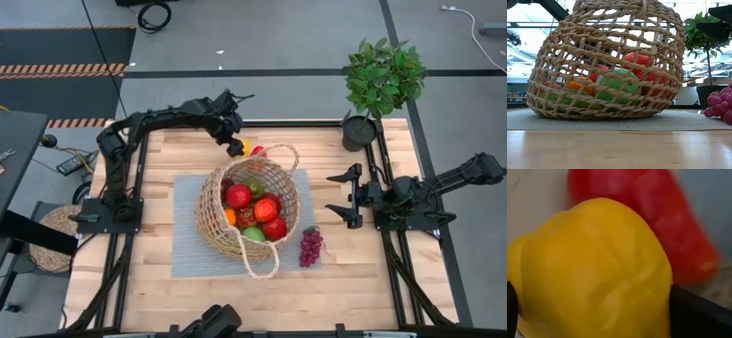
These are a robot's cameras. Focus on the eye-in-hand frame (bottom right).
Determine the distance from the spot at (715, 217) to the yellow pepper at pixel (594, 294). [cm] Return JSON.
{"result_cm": 18.8}
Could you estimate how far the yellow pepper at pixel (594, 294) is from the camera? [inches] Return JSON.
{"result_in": 3.3}
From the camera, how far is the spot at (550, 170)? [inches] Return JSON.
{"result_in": 6.4}
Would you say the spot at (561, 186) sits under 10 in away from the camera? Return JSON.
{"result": true}
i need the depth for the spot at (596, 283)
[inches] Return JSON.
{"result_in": 3.3}
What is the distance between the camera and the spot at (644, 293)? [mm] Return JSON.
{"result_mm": 94}
